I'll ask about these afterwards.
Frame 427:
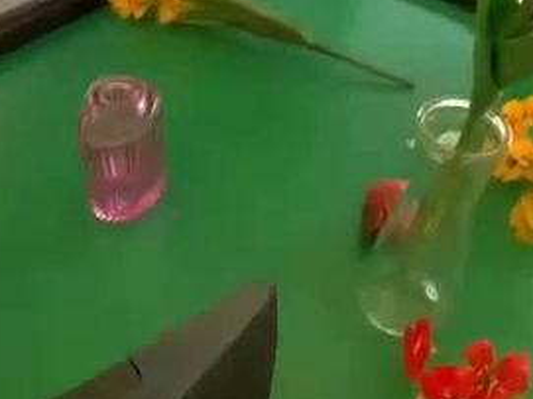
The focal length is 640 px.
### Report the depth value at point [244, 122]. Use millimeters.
523

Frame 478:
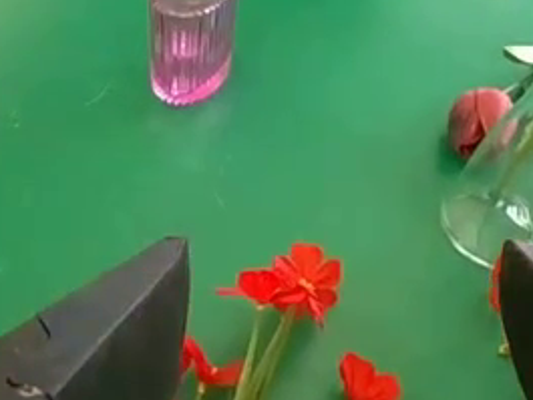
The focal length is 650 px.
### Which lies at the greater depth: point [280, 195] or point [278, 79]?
point [278, 79]

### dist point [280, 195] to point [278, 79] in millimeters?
96

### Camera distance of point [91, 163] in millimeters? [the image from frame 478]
361

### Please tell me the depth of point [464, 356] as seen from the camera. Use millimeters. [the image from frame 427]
374

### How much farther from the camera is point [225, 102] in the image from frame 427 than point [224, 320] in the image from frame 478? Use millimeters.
226

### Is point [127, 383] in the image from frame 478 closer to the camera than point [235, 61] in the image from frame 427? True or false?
true

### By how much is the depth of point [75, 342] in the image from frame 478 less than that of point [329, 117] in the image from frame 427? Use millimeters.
464

